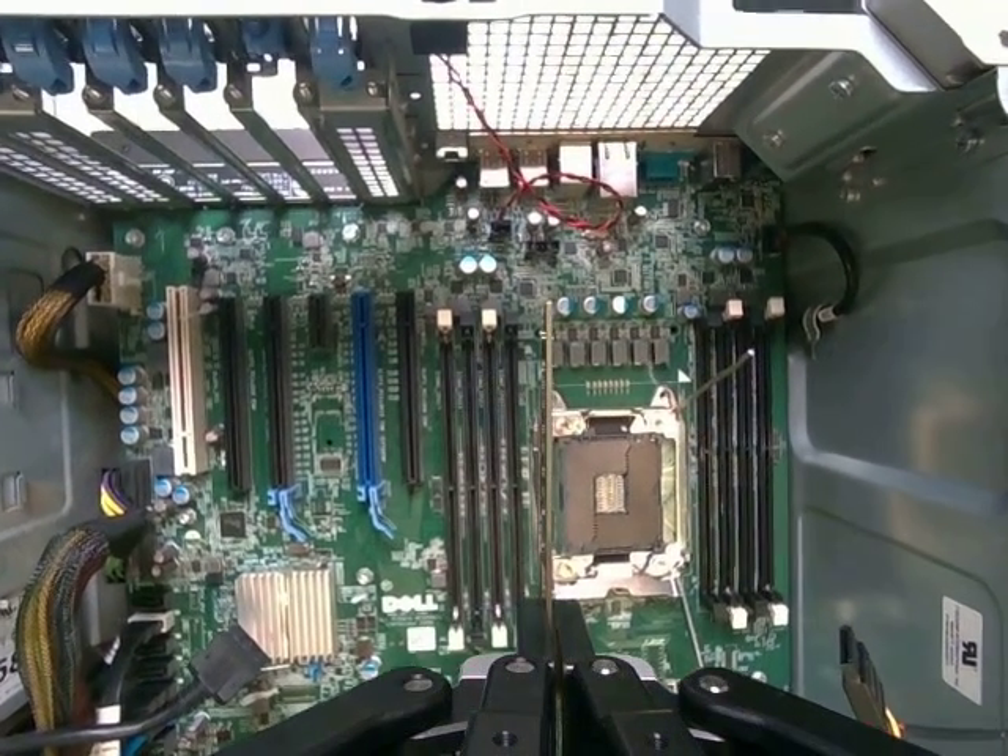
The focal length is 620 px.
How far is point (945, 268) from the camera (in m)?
0.205
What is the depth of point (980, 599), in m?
0.196
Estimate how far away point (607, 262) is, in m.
0.305
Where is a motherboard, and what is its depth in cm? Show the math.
Position in the image: (340, 418)
Endpoints: (153, 484), (785, 431)
Span in pixels = √((785 - 153)² + (484 - 431)²) = 634 px
Physical span ≈ 30.8 cm
Depth = focal length · physical span / span in pixels = 620 · 30.8 / 634 = 30.1 cm
